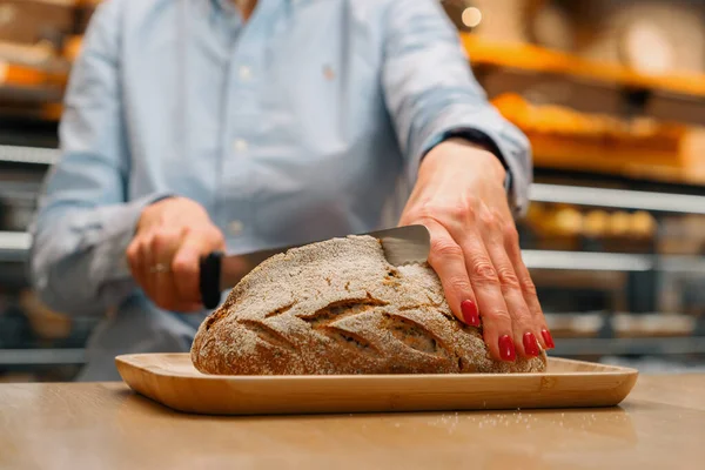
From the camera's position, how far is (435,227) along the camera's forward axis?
0.85 m

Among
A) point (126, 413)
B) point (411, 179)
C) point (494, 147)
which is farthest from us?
point (411, 179)

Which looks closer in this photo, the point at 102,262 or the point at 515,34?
the point at 102,262

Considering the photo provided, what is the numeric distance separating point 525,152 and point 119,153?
784mm

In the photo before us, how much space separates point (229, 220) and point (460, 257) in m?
0.67

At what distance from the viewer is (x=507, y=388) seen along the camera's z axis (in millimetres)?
669

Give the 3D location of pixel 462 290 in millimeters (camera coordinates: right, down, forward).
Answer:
(107, 54, 787)

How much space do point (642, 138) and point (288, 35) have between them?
3.13 meters

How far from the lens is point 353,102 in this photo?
143 cm

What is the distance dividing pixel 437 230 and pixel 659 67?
3.81 metres

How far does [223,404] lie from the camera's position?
24.2 inches

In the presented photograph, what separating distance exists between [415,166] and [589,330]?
272cm

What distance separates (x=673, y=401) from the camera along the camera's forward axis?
0.77 meters

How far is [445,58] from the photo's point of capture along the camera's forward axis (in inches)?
54.7

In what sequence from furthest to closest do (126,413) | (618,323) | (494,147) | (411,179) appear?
(618,323)
(411,179)
(494,147)
(126,413)

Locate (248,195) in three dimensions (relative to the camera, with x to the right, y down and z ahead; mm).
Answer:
(-178, -68, 1385)

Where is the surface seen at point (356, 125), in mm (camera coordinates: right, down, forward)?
(7, -194, 1422)

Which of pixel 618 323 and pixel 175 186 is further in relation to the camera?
pixel 618 323

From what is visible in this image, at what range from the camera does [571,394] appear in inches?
27.3

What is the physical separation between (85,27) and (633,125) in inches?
106

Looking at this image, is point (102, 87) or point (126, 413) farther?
point (102, 87)

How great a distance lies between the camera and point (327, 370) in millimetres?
724

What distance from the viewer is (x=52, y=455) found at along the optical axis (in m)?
0.46
